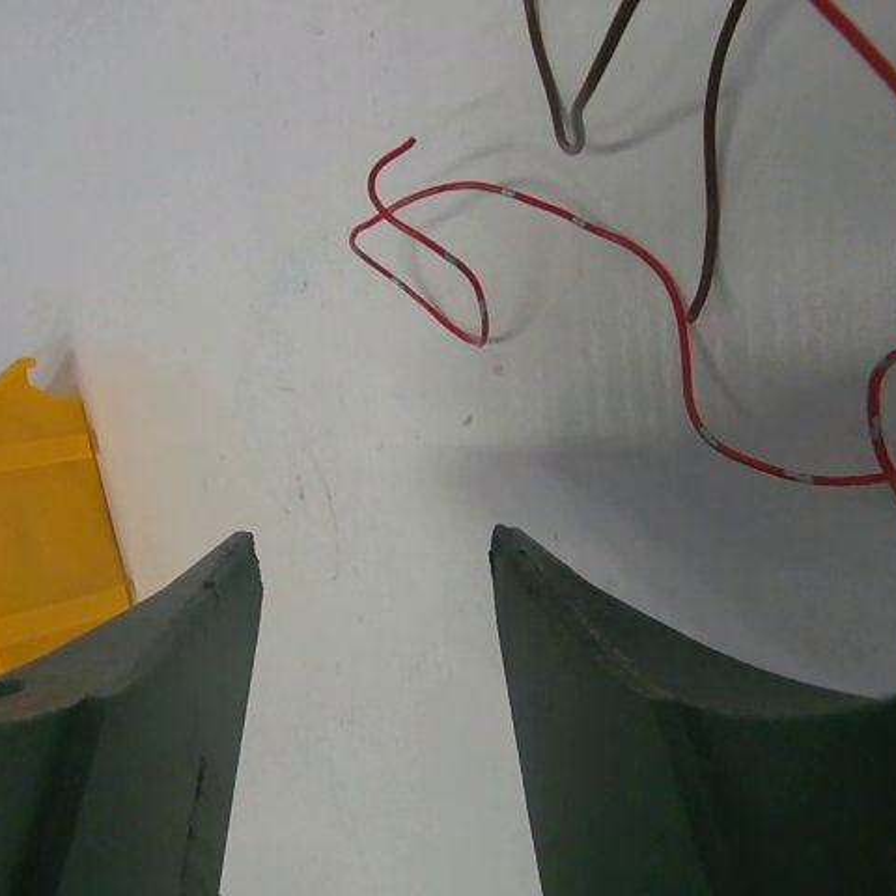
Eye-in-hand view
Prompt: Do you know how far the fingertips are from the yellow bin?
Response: 31.9cm

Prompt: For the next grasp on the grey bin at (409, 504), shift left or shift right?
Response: Not in view

